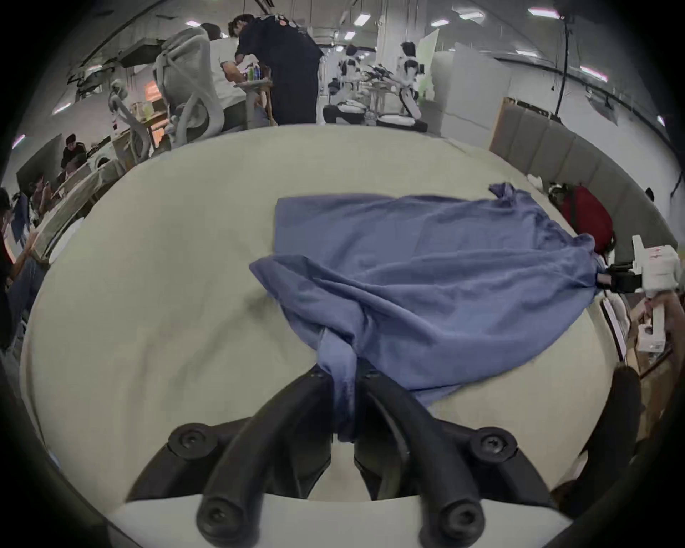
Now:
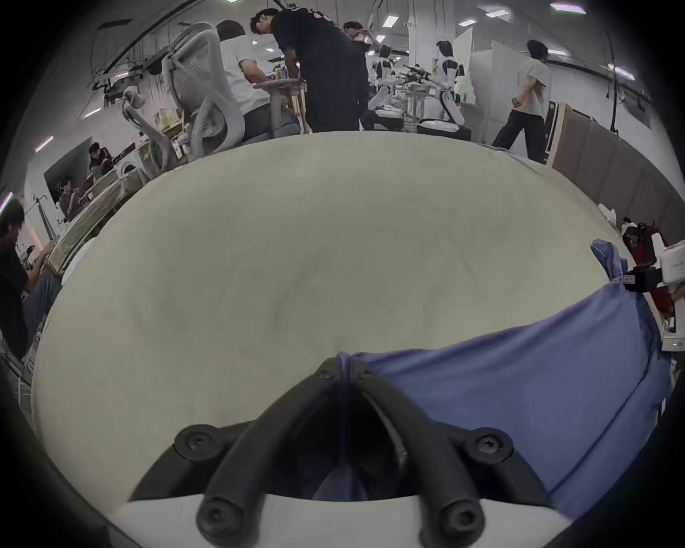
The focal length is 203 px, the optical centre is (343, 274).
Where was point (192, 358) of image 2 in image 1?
[223, 219]
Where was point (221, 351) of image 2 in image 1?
[242, 213]
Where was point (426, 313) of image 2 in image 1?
[342, 195]
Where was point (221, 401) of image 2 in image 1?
[242, 228]
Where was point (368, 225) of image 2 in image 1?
[317, 170]
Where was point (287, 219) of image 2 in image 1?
[271, 170]
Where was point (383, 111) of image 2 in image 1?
[345, 106]
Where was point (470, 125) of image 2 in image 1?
[426, 119]
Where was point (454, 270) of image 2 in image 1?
[360, 184]
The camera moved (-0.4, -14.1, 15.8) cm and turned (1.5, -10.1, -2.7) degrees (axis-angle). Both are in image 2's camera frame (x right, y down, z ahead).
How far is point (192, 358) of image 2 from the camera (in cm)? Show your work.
Same point in image 1: (223, 219)
Lens distortion: too large to triangulate
Depth ≈ 11.9 cm
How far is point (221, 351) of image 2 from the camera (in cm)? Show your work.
Same point in image 1: (242, 213)
Lens distortion: too large to triangulate
Depth ≈ 12.4 cm
